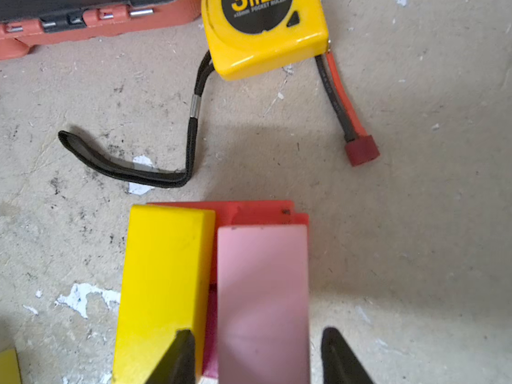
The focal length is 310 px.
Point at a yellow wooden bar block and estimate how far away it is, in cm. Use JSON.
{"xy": [169, 243], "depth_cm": 10.6}
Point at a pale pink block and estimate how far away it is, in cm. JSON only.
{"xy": [263, 382], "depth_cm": 8.4}
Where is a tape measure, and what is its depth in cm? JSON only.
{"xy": [263, 20], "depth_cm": 14.6}
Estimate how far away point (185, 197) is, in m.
0.169
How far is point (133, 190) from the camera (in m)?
0.175
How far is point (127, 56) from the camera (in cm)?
18.6
